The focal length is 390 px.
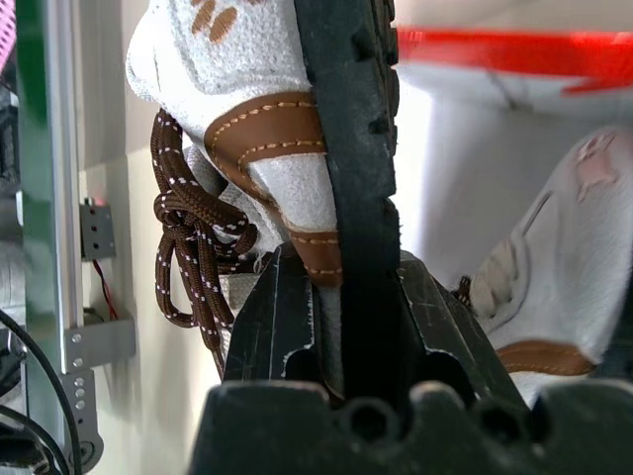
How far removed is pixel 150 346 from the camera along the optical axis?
357 mm

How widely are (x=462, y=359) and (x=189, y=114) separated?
6.4 centimetres

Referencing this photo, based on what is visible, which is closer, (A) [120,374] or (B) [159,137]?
(B) [159,137]

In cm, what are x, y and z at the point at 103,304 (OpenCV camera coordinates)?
(-22.1, 7.1, 40.6)

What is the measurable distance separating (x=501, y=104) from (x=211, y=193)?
141 millimetres

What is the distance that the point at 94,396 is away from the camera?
1.220 feet

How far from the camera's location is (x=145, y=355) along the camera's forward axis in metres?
0.360

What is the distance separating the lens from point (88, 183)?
1.441 feet

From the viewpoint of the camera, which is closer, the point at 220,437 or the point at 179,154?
the point at 220,437

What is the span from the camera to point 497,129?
179 mm

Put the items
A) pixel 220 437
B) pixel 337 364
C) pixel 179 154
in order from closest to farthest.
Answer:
pixel 220 437 < pixel 337 364 < pixel 179 154

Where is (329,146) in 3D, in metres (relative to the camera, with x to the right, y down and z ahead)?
(0.003, -0.015, 0.064)

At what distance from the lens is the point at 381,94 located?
0.208ft

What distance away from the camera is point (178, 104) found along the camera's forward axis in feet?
0.244

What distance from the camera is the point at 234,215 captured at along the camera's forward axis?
0.350 ft

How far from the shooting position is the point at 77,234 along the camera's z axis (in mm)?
381

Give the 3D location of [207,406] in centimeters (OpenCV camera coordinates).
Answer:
(-1.5, 2.4, 5.5)

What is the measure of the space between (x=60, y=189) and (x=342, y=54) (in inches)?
15.24

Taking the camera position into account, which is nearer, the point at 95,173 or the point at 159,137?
the point at 159,137

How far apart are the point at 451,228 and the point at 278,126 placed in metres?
0.147

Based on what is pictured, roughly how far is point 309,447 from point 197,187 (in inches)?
2.80

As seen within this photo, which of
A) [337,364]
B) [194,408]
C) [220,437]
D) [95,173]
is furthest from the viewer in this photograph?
[95,173]

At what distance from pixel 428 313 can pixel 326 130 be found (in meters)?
0.035
